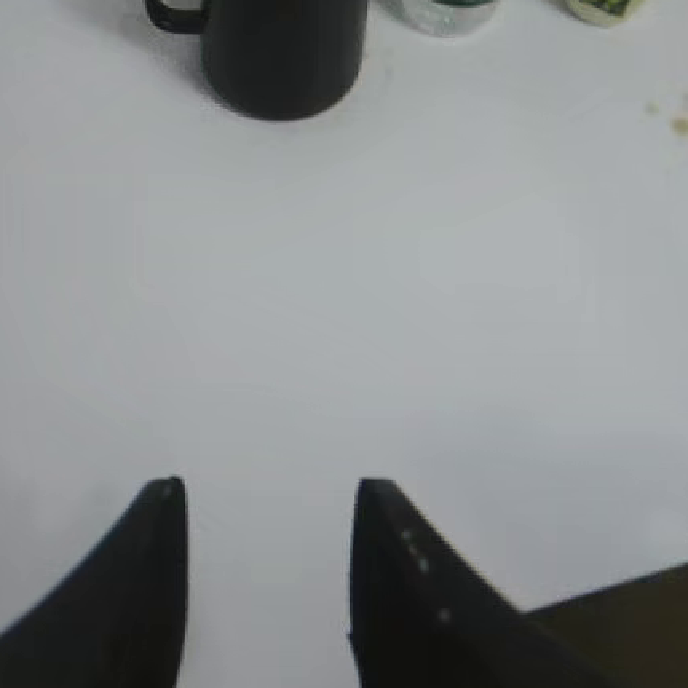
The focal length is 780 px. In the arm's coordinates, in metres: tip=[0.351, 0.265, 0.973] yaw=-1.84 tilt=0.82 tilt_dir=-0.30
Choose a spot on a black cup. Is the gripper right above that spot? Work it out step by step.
Black cup: pixel (280, 32)
Going straight down, the gripper lands at: (241, 650)
Gap right in the image ≈ 0.013 m
Gap up in the image ≈ 0.271 m
Image right, in the arm's axes = (cos(yaw), sin(yaw)) = (cos(-1.84), sin(-1.84)) = (-0.266, -0.964)
Image up, in the arm's axes = (-sin(yaw), cos(yaw)) = (0.964, -0.266)
Move = gap right × image right + gap up × image up = 0.013 × (-0.266, -0.964) + 0.271 × (0.964, -0.266) = (0.258, -0.085) m
Goal = tip + move = (0.351, 0.265) + (0.258, -0.085) = (0.609, 0.180) m
Distance to move = √(0.258² + (-0.085)²) = 0.272 m
Lined up (within 0.02 m)? 0.272 ≥ 0.02, so no
